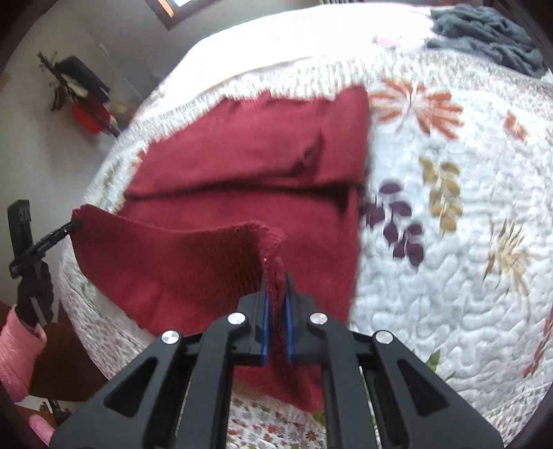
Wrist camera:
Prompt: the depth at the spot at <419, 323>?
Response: Roughly 14.6 cm.

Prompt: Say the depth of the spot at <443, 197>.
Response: Approximately 17.1 cm.

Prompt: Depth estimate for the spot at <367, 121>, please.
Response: 22.9 cm from the camera.

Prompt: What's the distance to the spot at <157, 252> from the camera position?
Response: I'd say 17.2 cm.

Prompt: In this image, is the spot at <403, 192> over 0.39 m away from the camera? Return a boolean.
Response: False

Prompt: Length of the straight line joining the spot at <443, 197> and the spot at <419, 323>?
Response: About 12.9 cm, straight-line.

